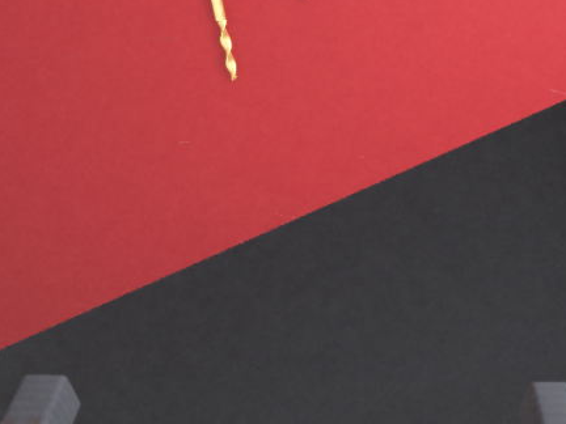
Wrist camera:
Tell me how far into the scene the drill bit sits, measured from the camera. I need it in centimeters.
Maybe 37.7 centimetres.

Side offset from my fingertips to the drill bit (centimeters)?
For the drill bit: 7.5 centimetres to the left.

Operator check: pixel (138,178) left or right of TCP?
I'd say left.

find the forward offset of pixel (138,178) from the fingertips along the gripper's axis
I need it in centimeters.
29.8 centimetres ahead.

